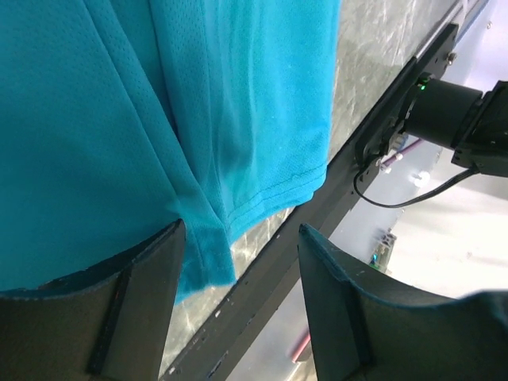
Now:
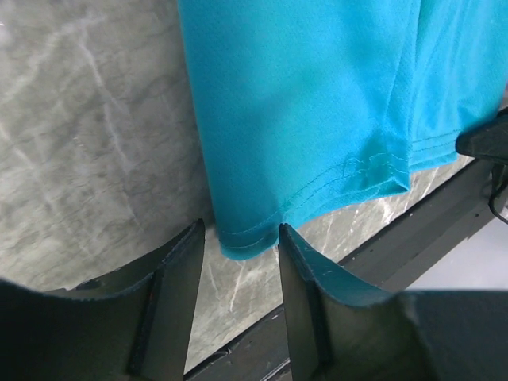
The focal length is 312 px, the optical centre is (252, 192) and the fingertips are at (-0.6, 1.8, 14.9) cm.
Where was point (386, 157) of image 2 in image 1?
[200, 262]
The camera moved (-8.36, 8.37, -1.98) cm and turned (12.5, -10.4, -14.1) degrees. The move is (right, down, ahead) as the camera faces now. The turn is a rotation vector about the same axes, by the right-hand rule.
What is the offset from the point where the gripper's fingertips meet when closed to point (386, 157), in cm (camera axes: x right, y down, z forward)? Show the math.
Same point in image 1: (200, 262)
Lens distortion: small
With the camera's turn undone = (200, 262) rotated by (-12.5, 10.4, 14.1) degrees = (230, 327)
Parallax in y = 327 - 157 = 170 px
Pixels from centre = 327 - 192 = 135 px
Depth = (focal length · move down - pixels from centre · move ahead) / parallax = (312 · 8.37 - 135 · (-1.98)) / 170 = (2611.44 - (-267.3)) / 170 = 2878.74 / 170 = 16.9 cm
Right of the camera = (x - centre x) · depth / focal length = (386 - 252) · 16.9 / 312 = 7.3 cm
Down from the camera = (y - centre y) · depth / focal length = (157 - 192) · 16.9 / 312 = -1.9 cm
From the fingertips = (right, down, depth) - fingertips = (7.3, -1.9, 16.9) - (-0.6, 1.8, 14.9) = (7.9, -3.7, 2.0) cm
Between the fingers? no
